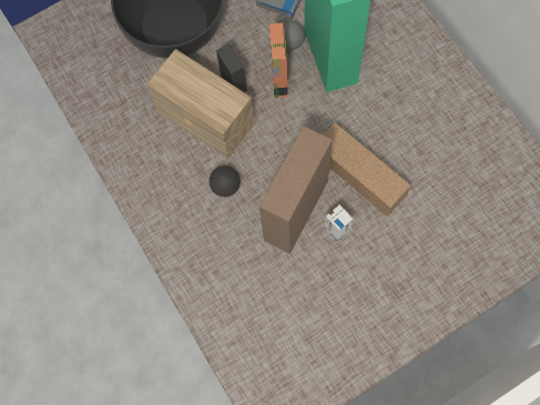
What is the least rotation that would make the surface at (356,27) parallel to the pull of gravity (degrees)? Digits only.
0
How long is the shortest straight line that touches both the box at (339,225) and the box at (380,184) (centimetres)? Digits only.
4
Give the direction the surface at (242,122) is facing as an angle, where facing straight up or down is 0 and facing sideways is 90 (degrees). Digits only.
90
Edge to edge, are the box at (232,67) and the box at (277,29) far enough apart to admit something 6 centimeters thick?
No
